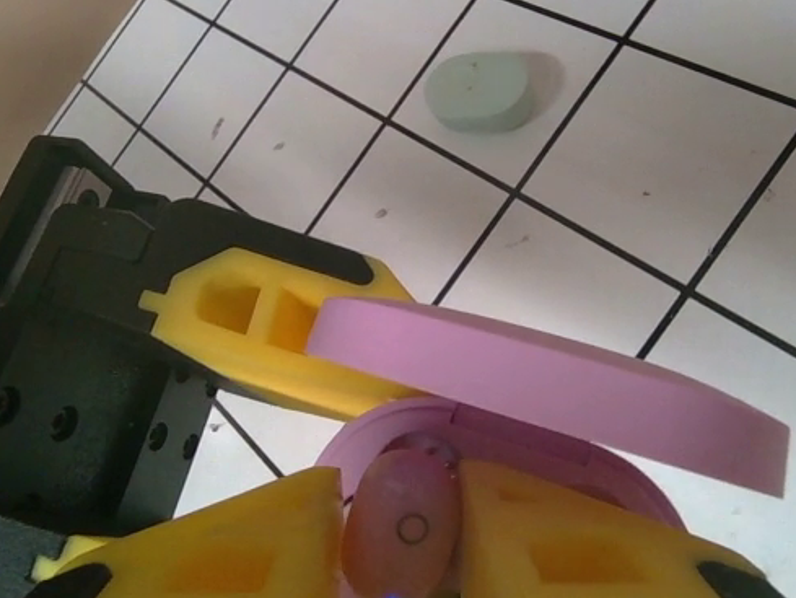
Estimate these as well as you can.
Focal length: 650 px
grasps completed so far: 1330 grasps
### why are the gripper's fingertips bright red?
they're yellow, not red

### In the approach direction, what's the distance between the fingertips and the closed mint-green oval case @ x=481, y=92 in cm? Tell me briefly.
About 27.8 centimeters, forward only.

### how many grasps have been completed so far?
1330 grasps

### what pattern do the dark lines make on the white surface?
a grid

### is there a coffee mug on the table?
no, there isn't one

